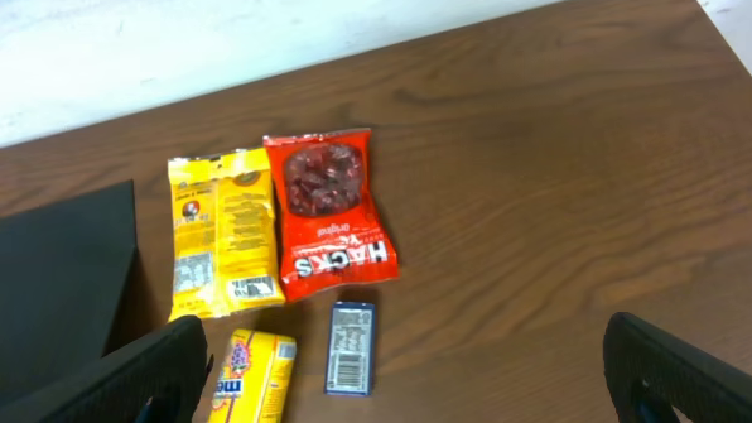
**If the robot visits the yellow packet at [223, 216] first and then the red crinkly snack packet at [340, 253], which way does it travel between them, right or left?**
Right.

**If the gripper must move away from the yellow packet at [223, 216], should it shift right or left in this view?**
Right.

